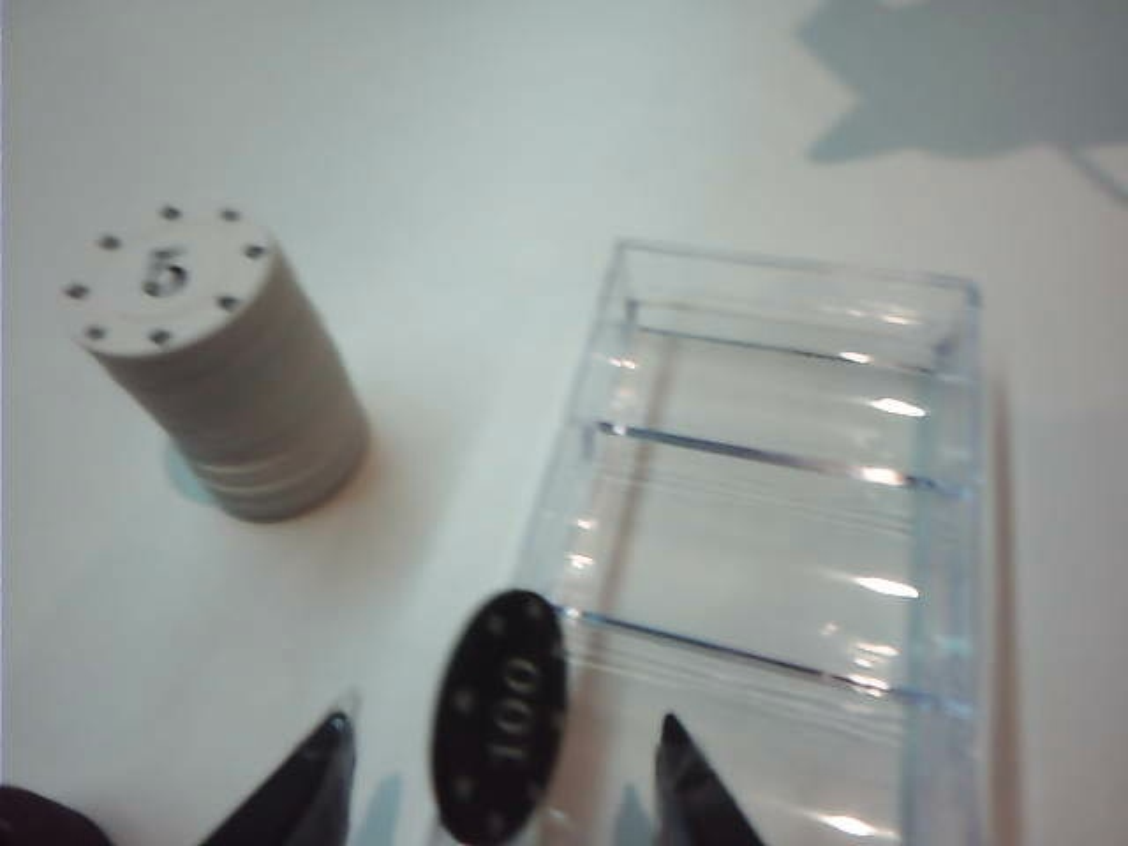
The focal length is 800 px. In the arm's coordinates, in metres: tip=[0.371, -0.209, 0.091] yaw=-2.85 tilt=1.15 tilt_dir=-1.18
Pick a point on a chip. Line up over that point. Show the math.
Chip: at (499, 712)
Spot straight below the gripper: (584, 827)
Gap right in the picture ≈ -0.007 m
Gap up in the picture ≈ 0.011 m
Picture right, in the arm's axes = (cos(yaw), sin(yaw)) = (cos(-2.85), sin(-2.85)) = (-0.958, -0.287)
Picture up, in the arm's axes = (-sin(yaw), cos(yaw)) = (0.287, -0.958)
Move = gap right * picture right + gap up * picture up = -0.007 * (-0.958, -0.287) + 0.011 * (0.287, -0.958) = (0.010, -0.009) m
Target = tip + move = (0.371, -0.209) + (0.010, -0.009) = (0.381, -0.218) m
Length of the move = sqrt(0.010^2 + (-0.009)^2) = 0.013 m
Lined up before the move (within 0.02 m)? 0.013 < 0.02, so yes
